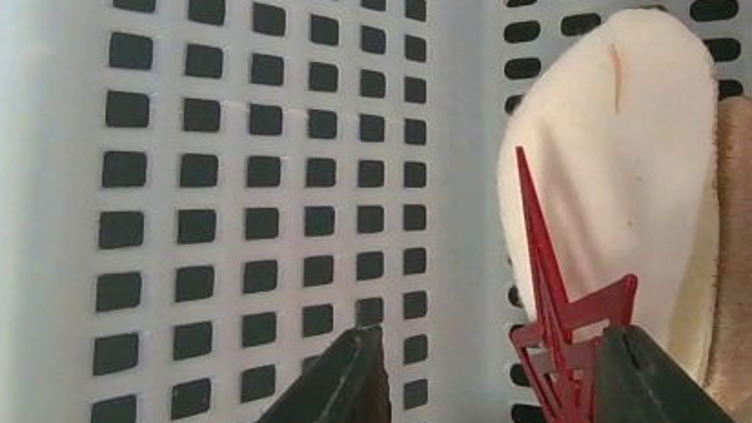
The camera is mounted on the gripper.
Prompt: In an unaltered print of this photo, which half, right or left, should you tell a friend to check for the thin red star-like ornament @ <558, 345>?
Response: right

Prompt: To slide the thin red star-like ornament @ <558, 345> to the horizontal centre of the photo, which way should it move, right or left?
Response: left

